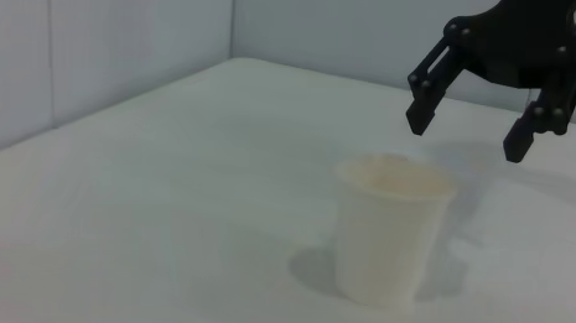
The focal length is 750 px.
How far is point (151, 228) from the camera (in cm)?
54.0
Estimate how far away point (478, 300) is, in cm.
49.0
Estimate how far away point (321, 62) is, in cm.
99.7
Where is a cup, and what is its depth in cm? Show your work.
Position in the image: (388, 232)
Edges: (365, 305), (402, 156)
Span in pixels = √((402 - 365)² + (305 - 156)²) = 154 px
True span ≈ 9.9 cm
Distance = focal length · true span / span in pixels = 750 · 9.9 / 154 = 48.2 cm
